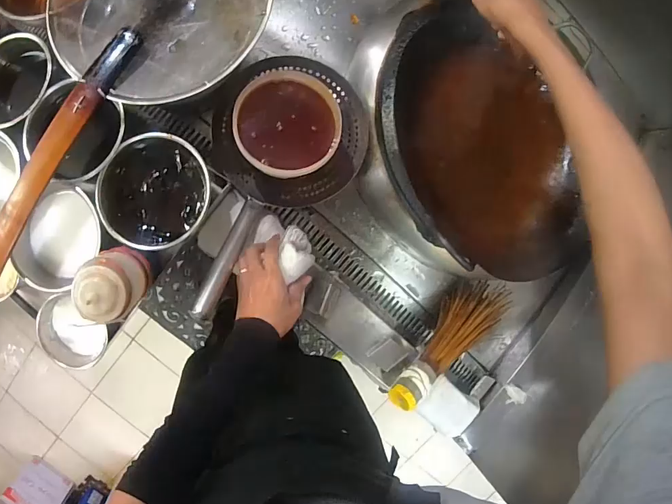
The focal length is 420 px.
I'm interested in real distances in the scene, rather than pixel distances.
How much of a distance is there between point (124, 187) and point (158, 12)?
0.27m

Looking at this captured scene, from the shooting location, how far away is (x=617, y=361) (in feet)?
0.81

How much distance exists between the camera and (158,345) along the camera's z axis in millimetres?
1404

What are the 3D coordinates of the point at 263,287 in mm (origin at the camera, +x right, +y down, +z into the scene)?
(-98, 49, 560)

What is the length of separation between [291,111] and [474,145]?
310 mm

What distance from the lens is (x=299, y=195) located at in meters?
0.67

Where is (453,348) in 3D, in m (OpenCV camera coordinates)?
(0.216, 0.167, 0.713)

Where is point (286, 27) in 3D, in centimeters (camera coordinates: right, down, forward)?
(-7.1, -41.4, 68.3)

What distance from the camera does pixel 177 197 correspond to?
1.851 feet

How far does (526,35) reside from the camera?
1.184ft

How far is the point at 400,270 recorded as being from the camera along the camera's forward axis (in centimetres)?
77.8

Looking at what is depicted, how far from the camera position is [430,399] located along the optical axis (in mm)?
751

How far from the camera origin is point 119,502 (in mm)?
319

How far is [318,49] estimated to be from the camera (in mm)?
700
